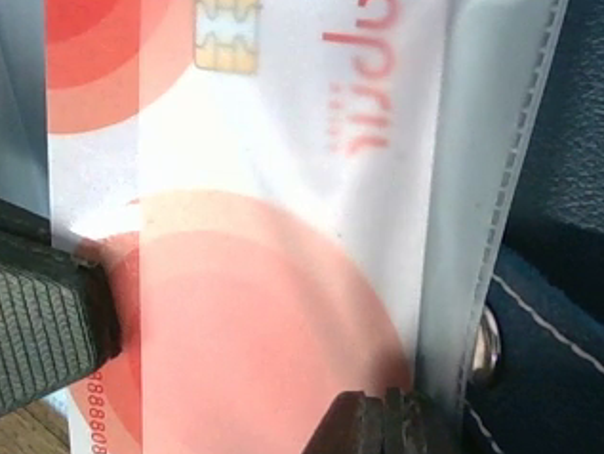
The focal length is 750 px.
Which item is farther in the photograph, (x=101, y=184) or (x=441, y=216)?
(x=101, y=184)

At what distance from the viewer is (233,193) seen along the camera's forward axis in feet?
0.32

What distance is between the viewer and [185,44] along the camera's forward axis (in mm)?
93

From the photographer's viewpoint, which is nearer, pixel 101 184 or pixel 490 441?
pixel 490 441

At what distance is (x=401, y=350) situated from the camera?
8.9cm

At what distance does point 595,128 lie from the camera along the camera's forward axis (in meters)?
0.07

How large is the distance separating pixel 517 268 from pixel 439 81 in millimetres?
21

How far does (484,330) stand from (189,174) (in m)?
0.04

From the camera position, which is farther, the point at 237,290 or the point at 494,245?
the point at 237,290

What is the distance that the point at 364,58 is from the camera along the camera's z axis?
8.1 centimetres

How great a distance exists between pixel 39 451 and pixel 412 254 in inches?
5.22

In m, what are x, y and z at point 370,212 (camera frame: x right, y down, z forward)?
(0.008, -0.002, 0.087)

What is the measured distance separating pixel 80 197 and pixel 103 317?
1.7 centimetres

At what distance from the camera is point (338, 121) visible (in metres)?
0.09

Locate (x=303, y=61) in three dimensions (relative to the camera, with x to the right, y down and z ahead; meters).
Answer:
(0.000, -0.019, 0.085)

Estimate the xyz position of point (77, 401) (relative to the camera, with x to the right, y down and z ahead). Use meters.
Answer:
(-0.034, 0.027, 0.121)

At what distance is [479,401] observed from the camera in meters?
0.08

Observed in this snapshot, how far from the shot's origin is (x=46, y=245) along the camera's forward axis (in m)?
0.11

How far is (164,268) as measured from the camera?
0.11m

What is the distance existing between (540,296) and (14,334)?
7.3 cm

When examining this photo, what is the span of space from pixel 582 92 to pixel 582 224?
14 millimetres
